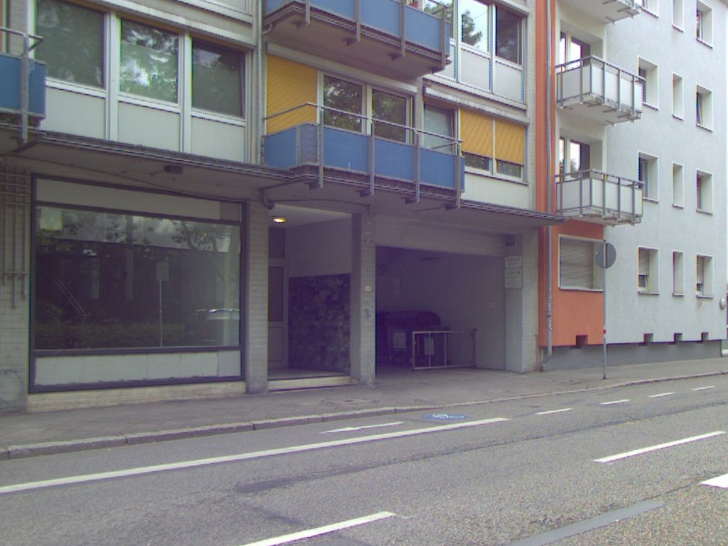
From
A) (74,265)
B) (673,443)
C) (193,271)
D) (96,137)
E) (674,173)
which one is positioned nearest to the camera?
(673,443)

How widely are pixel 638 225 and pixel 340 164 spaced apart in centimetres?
1255

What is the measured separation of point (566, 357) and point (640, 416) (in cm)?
920

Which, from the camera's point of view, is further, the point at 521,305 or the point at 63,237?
the point at 521,305

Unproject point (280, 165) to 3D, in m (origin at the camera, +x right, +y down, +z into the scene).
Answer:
(-1.40, -1.74, 12.64)

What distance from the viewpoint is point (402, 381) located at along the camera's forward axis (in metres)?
14.8

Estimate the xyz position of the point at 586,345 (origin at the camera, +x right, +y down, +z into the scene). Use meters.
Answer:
(6.23, 1.94, 20.21)

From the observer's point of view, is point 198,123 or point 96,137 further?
point 198,123

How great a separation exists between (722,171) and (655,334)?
7359mm

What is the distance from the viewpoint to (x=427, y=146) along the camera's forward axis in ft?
47.1

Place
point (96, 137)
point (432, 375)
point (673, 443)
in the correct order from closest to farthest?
1. point (673, 443)
2. point (96, 137)
3. point (432, 375)

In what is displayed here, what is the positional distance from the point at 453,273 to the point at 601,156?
210 inches

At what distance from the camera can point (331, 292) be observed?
1536 centimetres

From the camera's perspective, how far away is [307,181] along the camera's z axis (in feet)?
41.7

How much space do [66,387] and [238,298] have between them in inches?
126

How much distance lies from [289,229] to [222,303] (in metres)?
3.41

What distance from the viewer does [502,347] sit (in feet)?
60.9

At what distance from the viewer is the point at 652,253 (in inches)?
884

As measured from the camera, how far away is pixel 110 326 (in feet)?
57.6

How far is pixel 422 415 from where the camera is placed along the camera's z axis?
11.0 m

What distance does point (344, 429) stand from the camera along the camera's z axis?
9.74 m

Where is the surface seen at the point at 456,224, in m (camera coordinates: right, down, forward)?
(2.23, -1.10, 17.65)

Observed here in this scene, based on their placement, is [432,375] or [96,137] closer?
[96,137]
